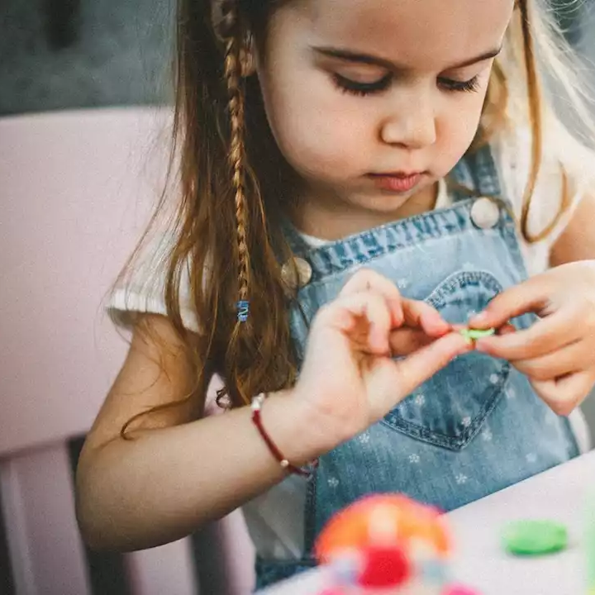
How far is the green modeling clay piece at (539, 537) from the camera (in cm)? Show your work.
Endpoints: (502, 537), (568, 537)
True size: about 3.2 cm
Size in the image = 568 - 502 = 66 px
Focal length: about 860 px
Depth = focal length * true size / size in the image = 860 * 3.2 / 66 = 41.7 cm
